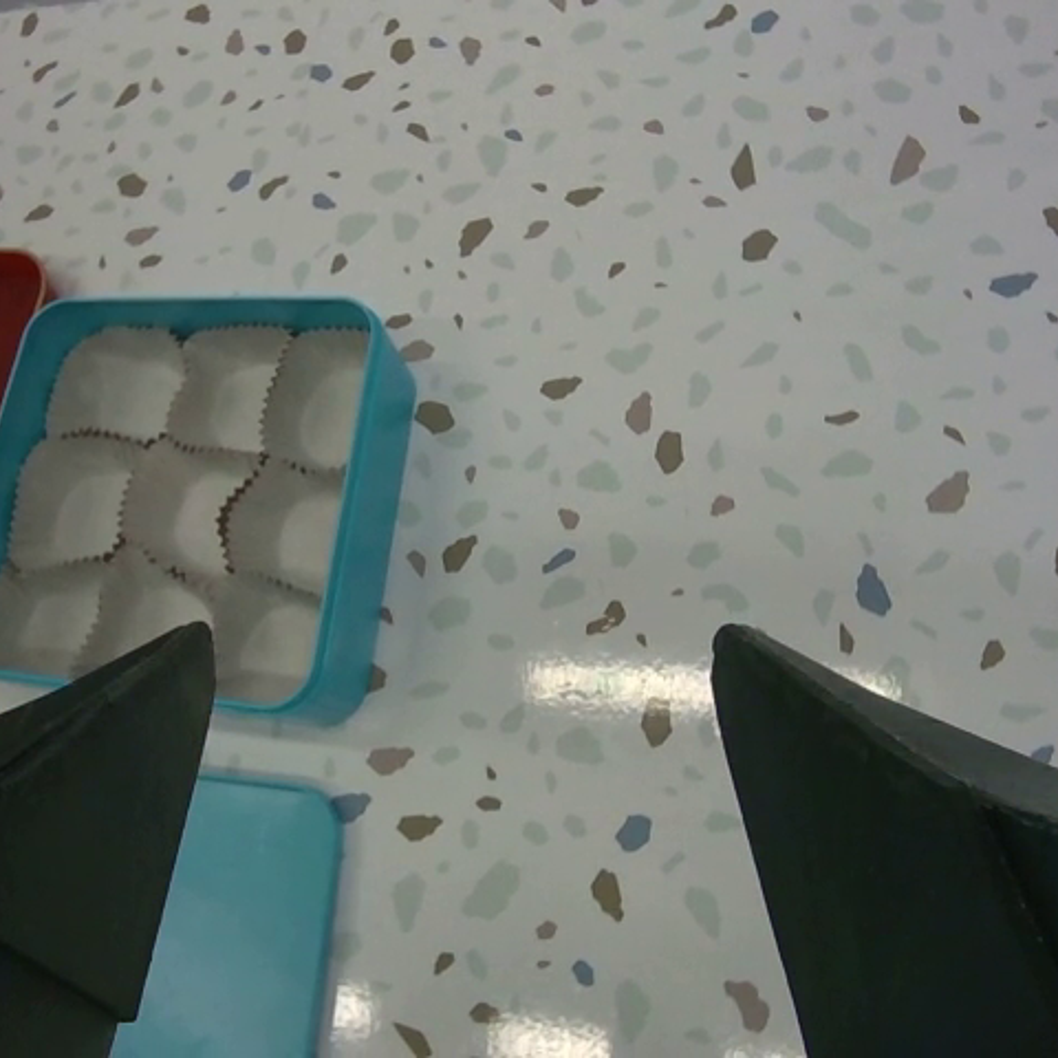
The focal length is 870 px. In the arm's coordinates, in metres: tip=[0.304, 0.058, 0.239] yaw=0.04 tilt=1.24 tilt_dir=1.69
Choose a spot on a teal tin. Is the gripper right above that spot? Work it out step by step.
Teal tin: pixel (336, 684)
Where the gripper would land: (592, 770)
Offset right in the image ≈ -0.099 m
Offset up in the image ≈ 0.033 m
Image right, in the arm's axes = (cos(yaw), sin(yaw)) = (cos(0.04), sin(0.04)) = (0.999, 0.040)
Image up, in the arm's axes = (-sin(yaw), cos(yaw)) = (-0.040, 0.999)
Move = offset right × image right + offset up × image up = -0.099 × (0.999, 0.040) + 0.033 × (-0.040, 0.999) = (-0.100, 0.029) m
Goal = tip + move = (0.304, 0.058) + (-0.100, 0.029) = (0.204, 0.087) m
Length of the move = √((-0.100)² + 0.029²) = 0.104 m
Lined up (within 0.02 m)? 0.104 ≥ 0.02, so no
